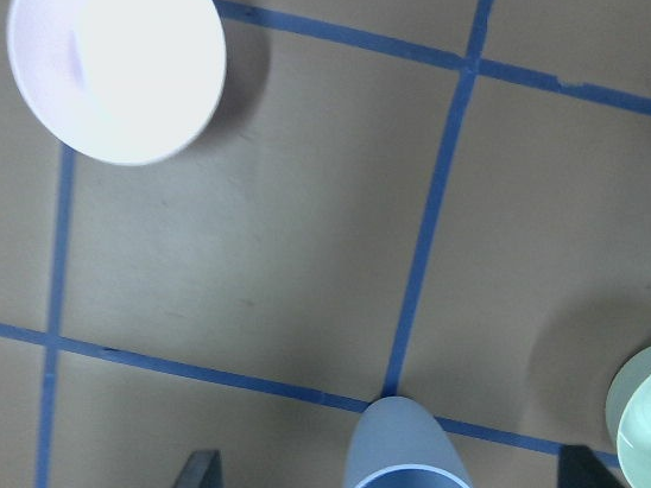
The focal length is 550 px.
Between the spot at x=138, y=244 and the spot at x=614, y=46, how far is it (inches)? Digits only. 12.8
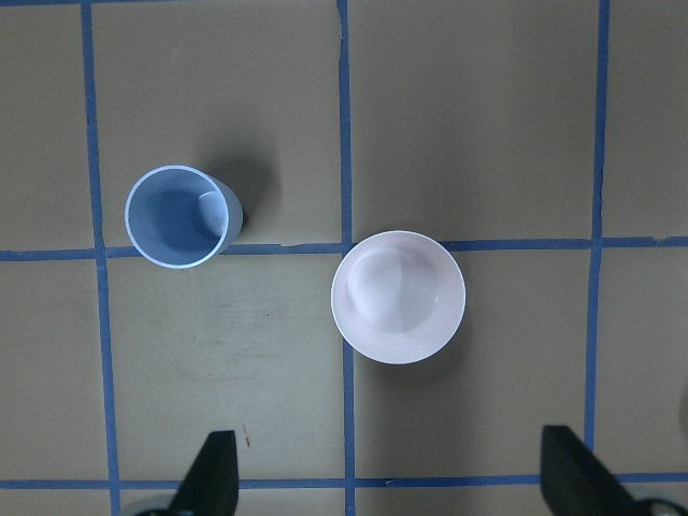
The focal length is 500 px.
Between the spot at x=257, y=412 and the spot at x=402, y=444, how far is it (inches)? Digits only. 5.9
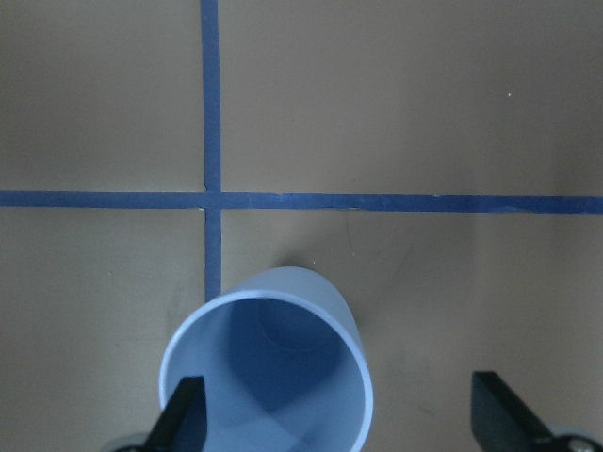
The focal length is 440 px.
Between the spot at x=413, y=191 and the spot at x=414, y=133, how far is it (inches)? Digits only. 1.3
